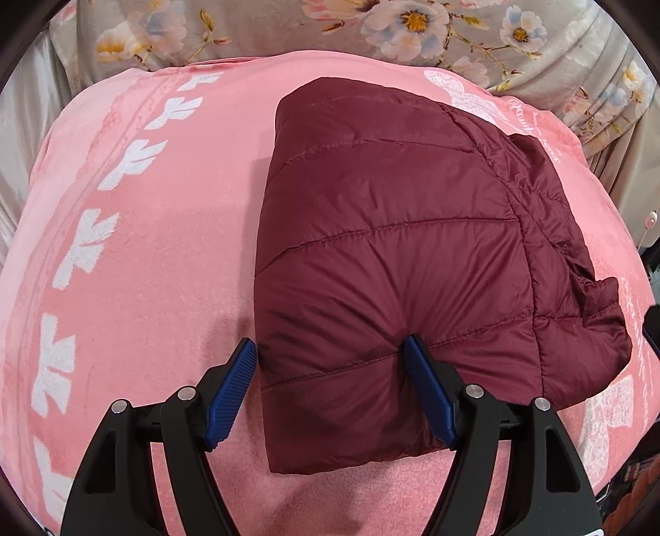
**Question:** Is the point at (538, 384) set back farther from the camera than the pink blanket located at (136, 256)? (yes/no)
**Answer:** no

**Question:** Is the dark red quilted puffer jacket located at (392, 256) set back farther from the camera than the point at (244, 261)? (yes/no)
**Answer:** no

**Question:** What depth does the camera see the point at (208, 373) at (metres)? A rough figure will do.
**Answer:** 0.08

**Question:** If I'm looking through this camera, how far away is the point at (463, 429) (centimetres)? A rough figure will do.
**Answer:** 6

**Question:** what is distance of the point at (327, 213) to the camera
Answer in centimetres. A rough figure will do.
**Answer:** 12

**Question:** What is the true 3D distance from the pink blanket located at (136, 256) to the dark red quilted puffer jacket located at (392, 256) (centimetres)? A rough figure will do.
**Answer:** 21

